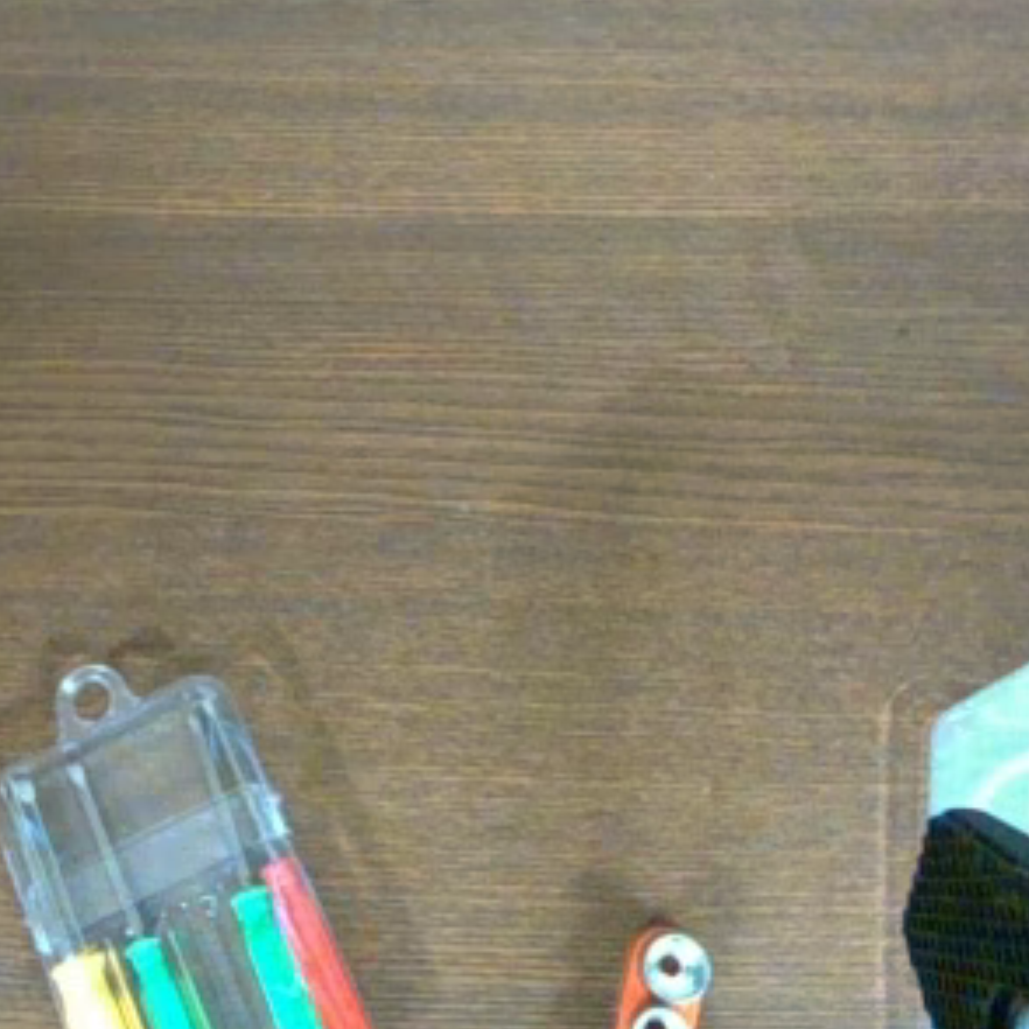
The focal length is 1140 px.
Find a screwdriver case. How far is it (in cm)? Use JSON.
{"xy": [204, 985], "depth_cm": 29.8}
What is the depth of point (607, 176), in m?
0.375
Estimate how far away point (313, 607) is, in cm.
33.6
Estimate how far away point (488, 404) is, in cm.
35.2
